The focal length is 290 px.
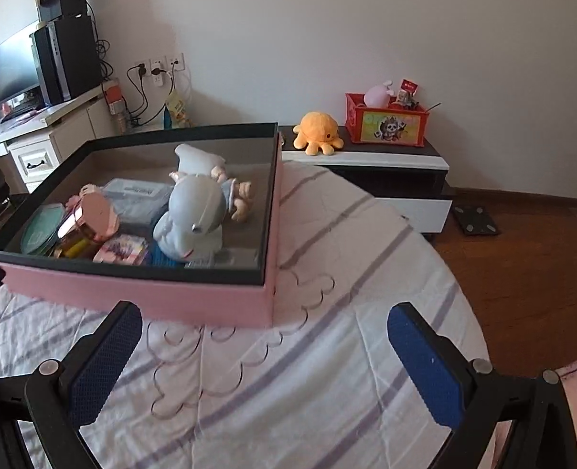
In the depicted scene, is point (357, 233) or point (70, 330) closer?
point (70, 330)

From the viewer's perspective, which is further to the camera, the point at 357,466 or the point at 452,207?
the point at 452,207

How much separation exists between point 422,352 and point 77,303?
248 millimetres

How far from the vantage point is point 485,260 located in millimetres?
1202

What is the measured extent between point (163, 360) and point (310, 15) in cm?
131.3

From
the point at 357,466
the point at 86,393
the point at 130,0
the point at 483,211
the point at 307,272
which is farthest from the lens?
the point at 483,211

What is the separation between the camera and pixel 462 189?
1535mm

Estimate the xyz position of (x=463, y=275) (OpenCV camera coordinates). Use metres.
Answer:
(0.782, 0.187, 1.138)

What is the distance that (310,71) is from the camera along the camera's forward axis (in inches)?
45.87

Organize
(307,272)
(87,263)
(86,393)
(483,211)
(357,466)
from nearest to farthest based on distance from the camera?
(86,393) → (357,466) → (87,263) → (307,272) → (483,211)

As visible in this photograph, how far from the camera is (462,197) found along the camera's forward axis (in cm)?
155.2

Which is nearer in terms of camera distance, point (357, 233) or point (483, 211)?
point (357, 233)

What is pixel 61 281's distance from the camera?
0.18 m

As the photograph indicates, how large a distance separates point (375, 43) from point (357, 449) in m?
1.39

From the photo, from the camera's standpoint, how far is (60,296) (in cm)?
19.2

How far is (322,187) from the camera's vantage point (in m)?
0.33

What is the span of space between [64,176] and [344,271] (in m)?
0.35

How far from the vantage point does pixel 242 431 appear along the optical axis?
14.2 cm

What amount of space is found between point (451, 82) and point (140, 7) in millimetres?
1517

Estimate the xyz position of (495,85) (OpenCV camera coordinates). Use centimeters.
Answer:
(111.9, -75.5, 111.9)

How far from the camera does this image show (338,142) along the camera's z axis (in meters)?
1.10

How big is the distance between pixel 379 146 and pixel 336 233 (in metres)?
1.00

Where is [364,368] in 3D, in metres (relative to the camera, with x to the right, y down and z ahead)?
(0.050, 0.086, 0.171)
